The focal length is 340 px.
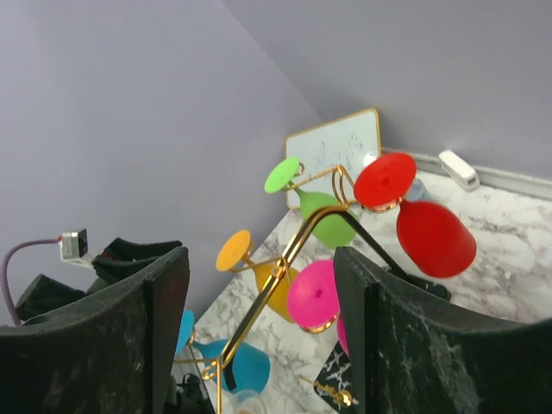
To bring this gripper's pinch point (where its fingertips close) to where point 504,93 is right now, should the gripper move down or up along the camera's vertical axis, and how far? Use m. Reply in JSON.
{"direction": "up", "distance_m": 0.188}

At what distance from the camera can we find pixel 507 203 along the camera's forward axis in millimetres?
587

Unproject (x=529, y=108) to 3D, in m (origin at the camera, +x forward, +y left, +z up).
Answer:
(0.485, -0.364, 0.145)

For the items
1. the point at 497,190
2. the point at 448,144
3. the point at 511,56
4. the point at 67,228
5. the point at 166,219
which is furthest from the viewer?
the point at 166,219

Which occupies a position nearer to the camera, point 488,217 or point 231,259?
point 231,259

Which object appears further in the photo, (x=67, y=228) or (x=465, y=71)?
(x=67, y=228)

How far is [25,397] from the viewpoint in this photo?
5.4 centimetres

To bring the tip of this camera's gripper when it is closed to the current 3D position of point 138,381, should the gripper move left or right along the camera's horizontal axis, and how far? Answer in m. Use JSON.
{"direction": "left", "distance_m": 0.031}

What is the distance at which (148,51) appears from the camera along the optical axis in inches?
30.55

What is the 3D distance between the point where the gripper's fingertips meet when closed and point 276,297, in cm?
41.4

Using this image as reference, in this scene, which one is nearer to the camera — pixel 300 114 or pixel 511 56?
pixel 511 56

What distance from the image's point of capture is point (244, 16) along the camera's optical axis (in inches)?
32.44

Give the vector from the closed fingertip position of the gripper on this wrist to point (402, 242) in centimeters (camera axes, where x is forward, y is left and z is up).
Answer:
(29.6, -17.1, -2.7)

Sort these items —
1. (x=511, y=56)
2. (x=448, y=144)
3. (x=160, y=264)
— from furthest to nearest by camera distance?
1. (x=448, y=144)
2. (x=511, y=56)
3. (x=160, y=264)

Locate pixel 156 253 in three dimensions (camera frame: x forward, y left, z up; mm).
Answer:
(608, 217, -80)

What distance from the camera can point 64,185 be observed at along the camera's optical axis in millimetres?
771

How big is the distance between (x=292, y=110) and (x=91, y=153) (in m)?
0.54

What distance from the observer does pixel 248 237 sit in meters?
0.52

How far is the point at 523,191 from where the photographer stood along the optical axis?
1.907 ft

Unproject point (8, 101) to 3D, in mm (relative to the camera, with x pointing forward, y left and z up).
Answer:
(686, 551, 219)

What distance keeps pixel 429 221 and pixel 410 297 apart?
1.194ft

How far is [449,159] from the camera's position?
2.231 feet

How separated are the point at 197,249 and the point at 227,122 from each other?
0.36 m

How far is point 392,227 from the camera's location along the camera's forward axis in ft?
2.36

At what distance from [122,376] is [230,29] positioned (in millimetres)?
907

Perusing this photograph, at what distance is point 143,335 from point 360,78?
73.4 cm

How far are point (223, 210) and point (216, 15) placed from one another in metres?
0.49
